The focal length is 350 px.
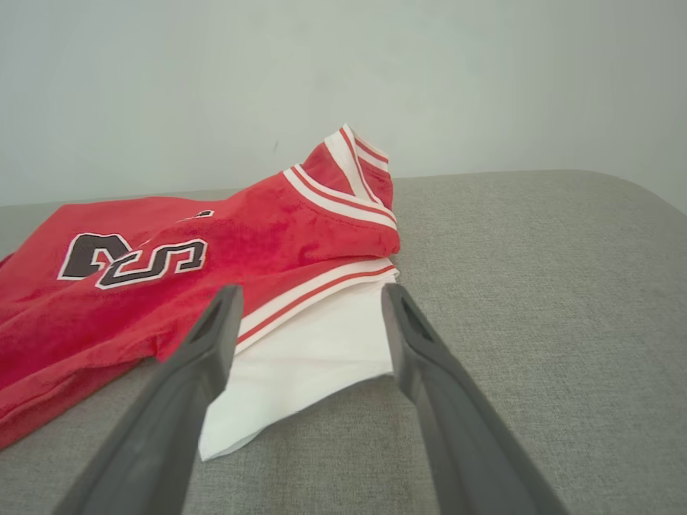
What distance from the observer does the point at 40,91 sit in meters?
0.485

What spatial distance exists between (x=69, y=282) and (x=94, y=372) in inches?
3.05

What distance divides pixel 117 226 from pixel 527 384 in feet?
0.985

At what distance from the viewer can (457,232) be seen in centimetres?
30.3

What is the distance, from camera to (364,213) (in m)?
0.243

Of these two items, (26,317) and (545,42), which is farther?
(545,42)

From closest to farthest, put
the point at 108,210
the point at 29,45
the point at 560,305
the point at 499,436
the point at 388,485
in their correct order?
the point at 499,436, the point at 388,485, the point at 560,305, the point at 108,210, the point at 29,45

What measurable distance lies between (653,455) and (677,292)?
13.8 cm

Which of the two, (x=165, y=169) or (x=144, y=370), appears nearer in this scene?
(x=144, y=370)

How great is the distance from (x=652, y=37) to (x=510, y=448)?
0.618 metres

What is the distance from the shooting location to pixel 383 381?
0.192m

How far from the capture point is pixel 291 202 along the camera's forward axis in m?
0.251

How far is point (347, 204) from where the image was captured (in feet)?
0.803

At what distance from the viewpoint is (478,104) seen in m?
0.502

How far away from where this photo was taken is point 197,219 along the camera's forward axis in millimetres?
239

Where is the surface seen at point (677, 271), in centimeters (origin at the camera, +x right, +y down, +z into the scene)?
(24.6, 1.0, 26.3)

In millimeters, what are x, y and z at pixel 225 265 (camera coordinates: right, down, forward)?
(-82, 5, 239)

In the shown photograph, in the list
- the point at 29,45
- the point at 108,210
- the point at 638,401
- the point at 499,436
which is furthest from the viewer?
the point at 29,45

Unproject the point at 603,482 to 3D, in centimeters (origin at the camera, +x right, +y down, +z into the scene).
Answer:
(11.4, 9.8, 15.4)

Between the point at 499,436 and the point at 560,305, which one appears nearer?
the point at 499,436

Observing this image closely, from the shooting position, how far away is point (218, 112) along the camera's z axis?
0.507 m

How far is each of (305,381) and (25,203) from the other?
0.712m

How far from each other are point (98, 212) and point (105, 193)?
0.375 metres
